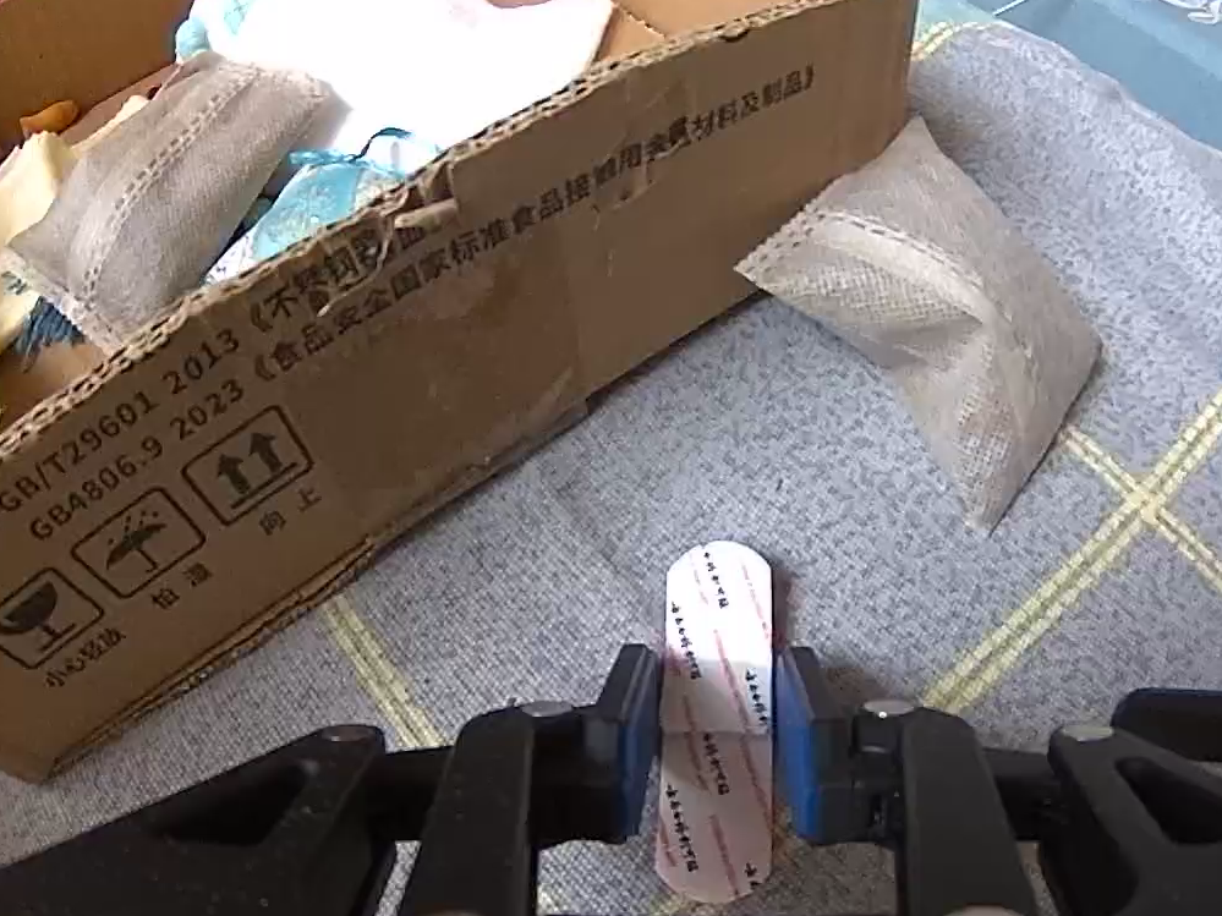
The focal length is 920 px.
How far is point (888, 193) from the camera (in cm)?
18.9
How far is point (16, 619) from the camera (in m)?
0.117
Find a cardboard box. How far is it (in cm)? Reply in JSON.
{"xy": [17, 599], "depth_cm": 11.5}
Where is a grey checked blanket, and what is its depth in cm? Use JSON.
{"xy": [1200, 533], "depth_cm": 18.8}
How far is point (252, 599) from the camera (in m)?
0.160
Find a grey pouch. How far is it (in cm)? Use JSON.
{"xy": [900, 257], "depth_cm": 17.9}
